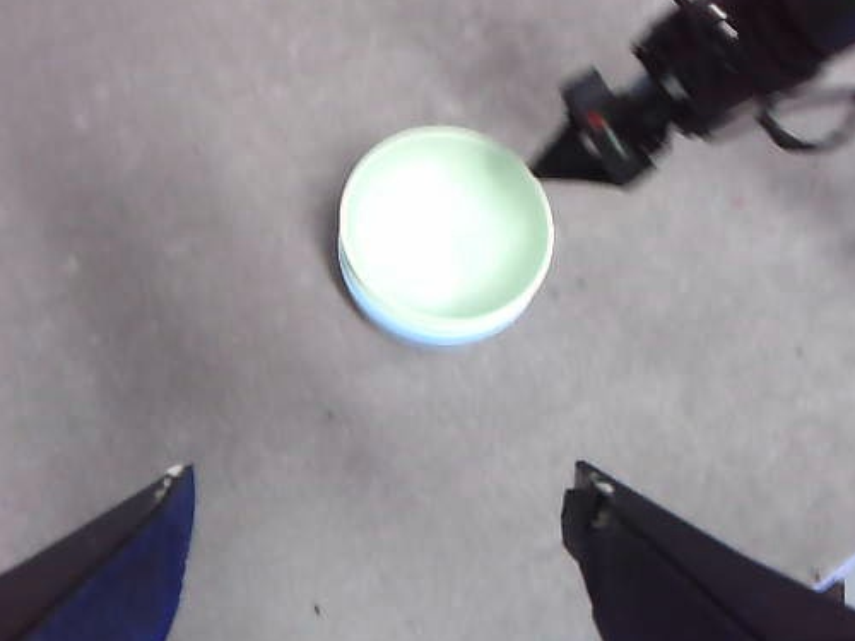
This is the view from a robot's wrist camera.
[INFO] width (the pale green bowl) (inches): 5.6
